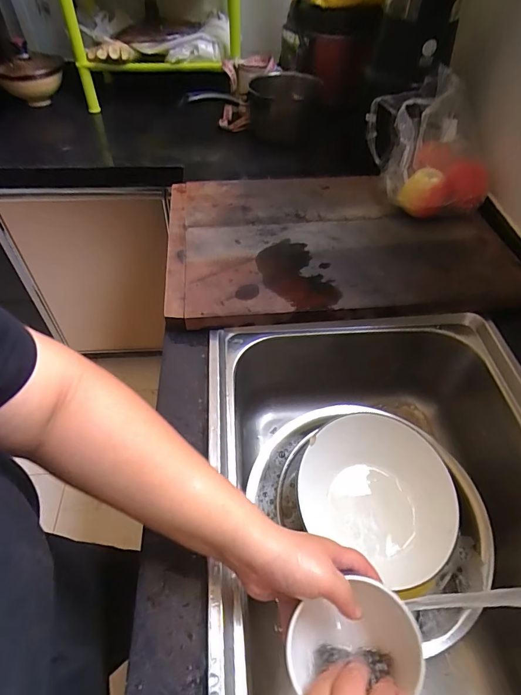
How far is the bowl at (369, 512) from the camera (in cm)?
50.3
